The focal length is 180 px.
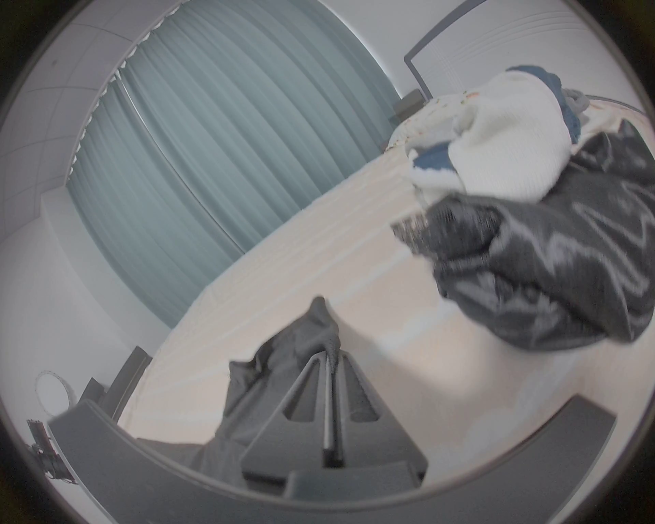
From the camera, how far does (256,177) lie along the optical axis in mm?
1159

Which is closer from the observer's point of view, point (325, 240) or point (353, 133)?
point (325, 240)

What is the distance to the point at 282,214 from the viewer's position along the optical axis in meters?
1.300

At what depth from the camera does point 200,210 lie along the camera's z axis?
121.0 centimetres

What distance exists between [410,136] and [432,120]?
0.175 m

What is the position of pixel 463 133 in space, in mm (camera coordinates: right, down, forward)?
(107, -101, 96)

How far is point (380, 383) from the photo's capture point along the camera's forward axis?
0.307 feet

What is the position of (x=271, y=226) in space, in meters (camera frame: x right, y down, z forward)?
(-0.433, -0.284, 1.335)

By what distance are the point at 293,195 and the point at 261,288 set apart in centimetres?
104.9

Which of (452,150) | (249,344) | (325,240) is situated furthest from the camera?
(325,240)

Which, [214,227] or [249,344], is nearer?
[249,344]

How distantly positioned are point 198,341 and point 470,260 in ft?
1.712

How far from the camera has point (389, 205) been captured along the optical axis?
0.924ft

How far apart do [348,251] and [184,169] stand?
156.5 cm

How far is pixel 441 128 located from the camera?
0.583ft

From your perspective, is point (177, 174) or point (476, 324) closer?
point (476, 324)

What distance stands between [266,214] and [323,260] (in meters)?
1.171

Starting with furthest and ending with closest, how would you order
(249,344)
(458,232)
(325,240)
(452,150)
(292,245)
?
1. (292,245)
2. (325,240)
3. (249,344)
4. (452,150)
5. (458,232)

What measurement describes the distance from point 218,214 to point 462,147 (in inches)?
60.10

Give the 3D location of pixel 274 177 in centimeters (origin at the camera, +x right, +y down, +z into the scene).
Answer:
(-38.0, -60.9, 117.5)

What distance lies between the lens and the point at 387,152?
0.767m

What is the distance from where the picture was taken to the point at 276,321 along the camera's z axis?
22.3 cm

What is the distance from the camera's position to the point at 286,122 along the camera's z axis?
1.006m
